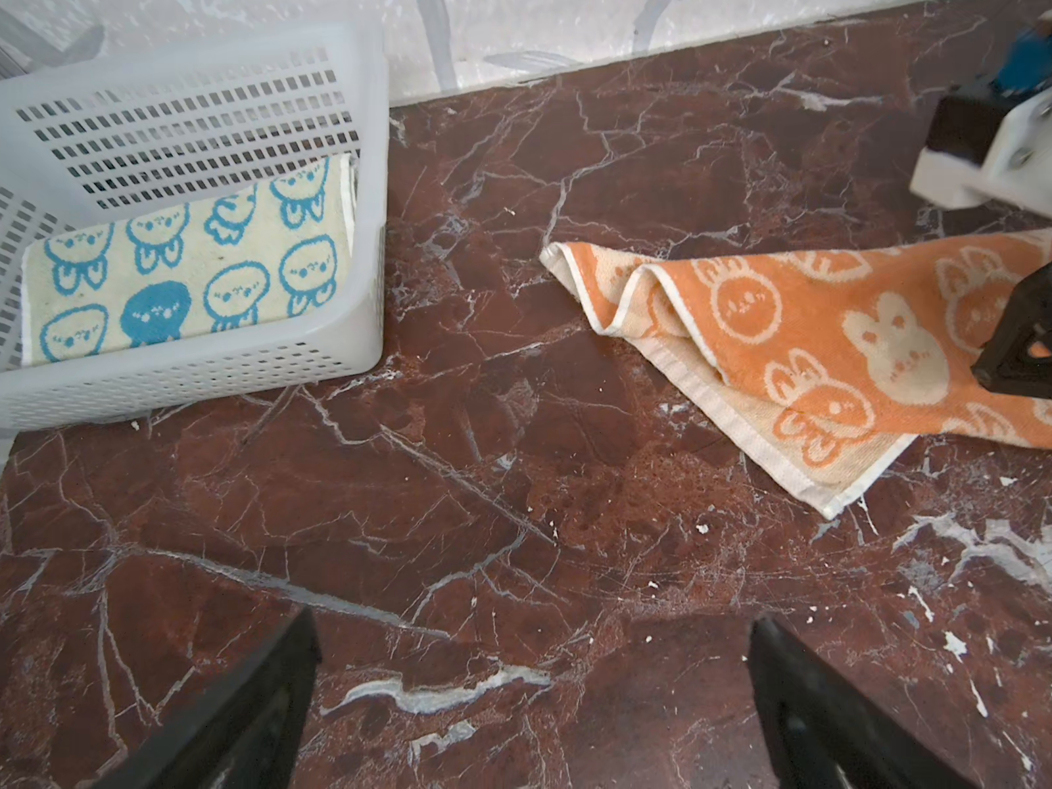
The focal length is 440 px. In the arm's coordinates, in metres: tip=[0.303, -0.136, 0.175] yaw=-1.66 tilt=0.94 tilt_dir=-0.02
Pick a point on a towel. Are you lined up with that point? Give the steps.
Towel: pixel (819, 349)
Where the gripper would land if lowered vertically: (553, 639)
Error right in the image ≈ 0.169 m
Error up in the image ≈ 0.146 m
Image right, in the arm's axes = (cos(yaw), sin(yaw)) = (cos(-1.66), sin(-1.66)) = (-0.089, -0.996)
Image up, in the arm's axes = (-sin(yaw), cos(yaw)) = (0.996, -0.089)
Move = error right × image right + error up × image up = 0.169 × (-0.089, -0.996) + 0.146 × (0.996, -0.089) = (0.130, -0.181) m
Goal = tip + move = (0.303, -0.136) + (0.130, -0.181) = (0.433, -0.317) m
Length of the move = √(0.130² + (-0.181)²) = 0.223 m
Lined up (within 0.02 m)? 0.223 ≥ 0.02, so no
